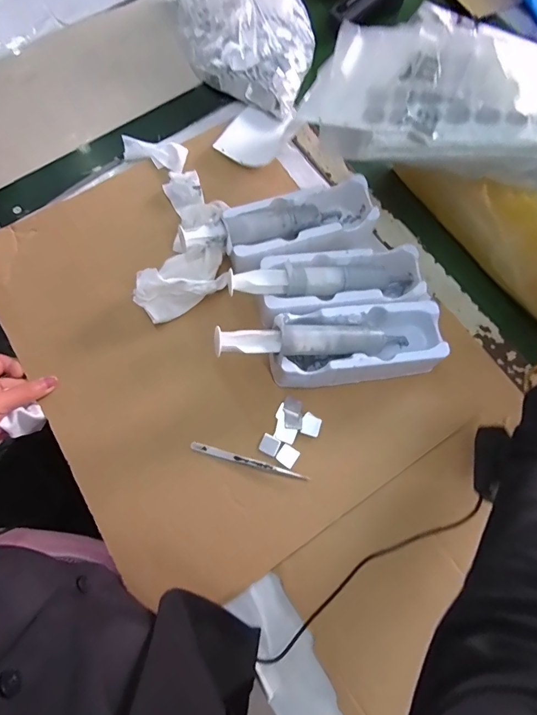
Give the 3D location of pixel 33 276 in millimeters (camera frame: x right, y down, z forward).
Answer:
(-289, -100, 471)

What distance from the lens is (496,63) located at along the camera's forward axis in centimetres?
40.1

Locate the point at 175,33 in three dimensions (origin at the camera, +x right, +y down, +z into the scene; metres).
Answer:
(-0.139, -0.486, 0.568)

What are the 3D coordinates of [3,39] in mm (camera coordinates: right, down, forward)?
(-416, -499, 592)

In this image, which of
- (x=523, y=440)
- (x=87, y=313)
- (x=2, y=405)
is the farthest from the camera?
(x=87, y=313)

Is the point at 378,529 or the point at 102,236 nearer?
the point at 378,529

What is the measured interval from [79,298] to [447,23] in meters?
0.52

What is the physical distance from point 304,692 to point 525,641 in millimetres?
244

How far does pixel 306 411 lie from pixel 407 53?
0.41 metres

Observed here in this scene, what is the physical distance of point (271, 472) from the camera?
41.4 cm

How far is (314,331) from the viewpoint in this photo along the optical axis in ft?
1.32

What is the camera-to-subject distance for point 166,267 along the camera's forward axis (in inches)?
17.55

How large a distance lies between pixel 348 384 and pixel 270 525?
17.5 cm

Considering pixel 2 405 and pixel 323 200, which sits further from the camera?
pixel 323 200

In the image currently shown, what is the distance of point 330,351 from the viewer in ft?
1.34

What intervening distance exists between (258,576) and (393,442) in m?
0.20

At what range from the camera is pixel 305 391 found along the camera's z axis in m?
0.45

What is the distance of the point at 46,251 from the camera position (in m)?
0.48

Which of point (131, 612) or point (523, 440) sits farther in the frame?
point (523, 440)

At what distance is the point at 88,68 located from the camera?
22.75 inches

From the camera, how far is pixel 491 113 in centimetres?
39.8

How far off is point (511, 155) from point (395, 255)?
0.484 ft

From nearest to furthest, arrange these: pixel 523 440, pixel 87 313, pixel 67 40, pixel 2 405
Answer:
pixel 523 440 < pixel 2 405 < pixel 87 313 < pixel 67 40
